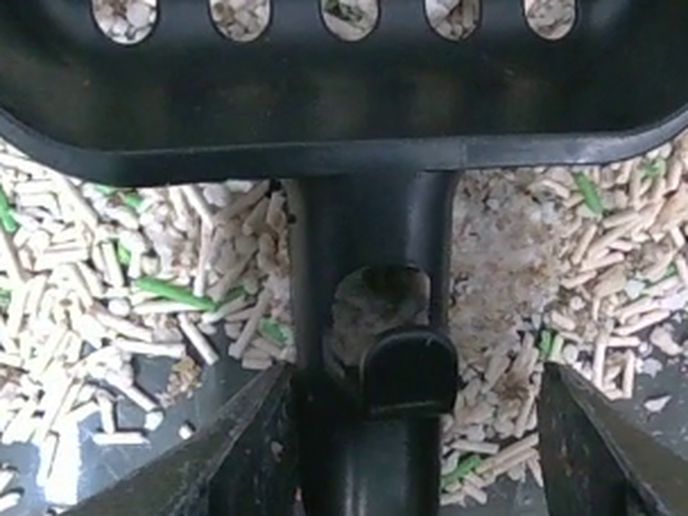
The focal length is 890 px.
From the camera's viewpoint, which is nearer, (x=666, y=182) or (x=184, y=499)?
(x=184, y=499)

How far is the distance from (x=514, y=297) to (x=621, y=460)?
54mm

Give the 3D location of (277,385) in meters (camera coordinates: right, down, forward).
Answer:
(-0.010, 0.020, 0.137)

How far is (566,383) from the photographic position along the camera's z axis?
134mm

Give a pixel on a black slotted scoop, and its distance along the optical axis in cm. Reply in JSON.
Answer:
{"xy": [345, 109], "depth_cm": 12.2}

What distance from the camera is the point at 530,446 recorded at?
0.520 feet

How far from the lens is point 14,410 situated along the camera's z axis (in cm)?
14.9

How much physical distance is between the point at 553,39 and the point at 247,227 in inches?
2.25

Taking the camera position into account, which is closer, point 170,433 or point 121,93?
point 121,93

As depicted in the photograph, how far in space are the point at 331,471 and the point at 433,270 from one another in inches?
1.35

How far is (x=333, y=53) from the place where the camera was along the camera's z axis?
13.5 centimetres

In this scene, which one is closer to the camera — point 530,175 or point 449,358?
point 449,358

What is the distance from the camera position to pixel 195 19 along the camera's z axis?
13.3 cm

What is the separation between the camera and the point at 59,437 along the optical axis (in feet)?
0.49

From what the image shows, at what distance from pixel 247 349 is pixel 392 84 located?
1.98 inches

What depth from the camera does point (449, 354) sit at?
0.12 metres

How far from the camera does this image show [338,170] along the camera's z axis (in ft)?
0.38

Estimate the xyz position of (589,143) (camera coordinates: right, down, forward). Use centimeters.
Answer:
(3.3, -1.5, 11.6)
